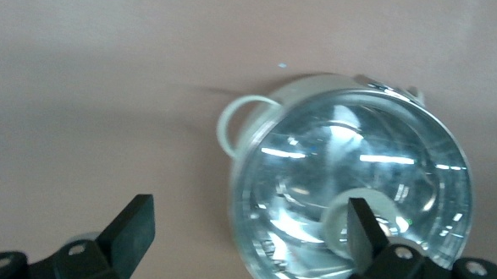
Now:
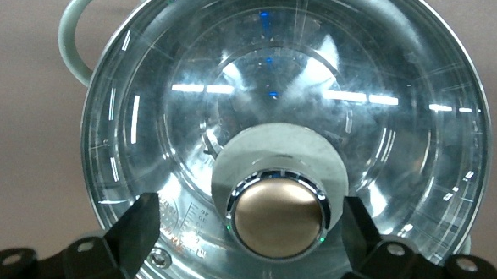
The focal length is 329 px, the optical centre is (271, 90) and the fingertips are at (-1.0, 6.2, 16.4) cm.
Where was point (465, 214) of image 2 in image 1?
[455, 247]
